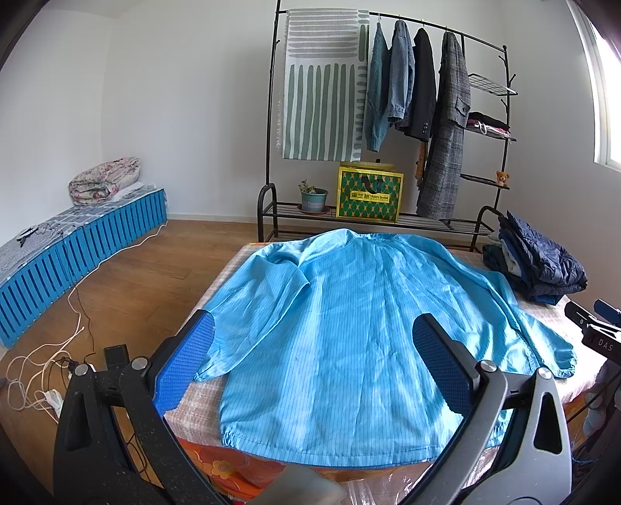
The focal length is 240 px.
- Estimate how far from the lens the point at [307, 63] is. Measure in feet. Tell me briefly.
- Maybe 3.3 ft.
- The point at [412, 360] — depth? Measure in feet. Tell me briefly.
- 1.1 ft.
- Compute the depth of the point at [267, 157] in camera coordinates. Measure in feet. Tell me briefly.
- 4.2 ft.
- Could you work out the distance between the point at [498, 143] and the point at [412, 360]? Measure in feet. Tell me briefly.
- Roughly 5.9 ft in a straight line.
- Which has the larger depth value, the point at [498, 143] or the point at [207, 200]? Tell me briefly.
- The point at [207, 200] is further.
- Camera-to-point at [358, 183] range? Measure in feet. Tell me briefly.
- 3.9 ft or so.
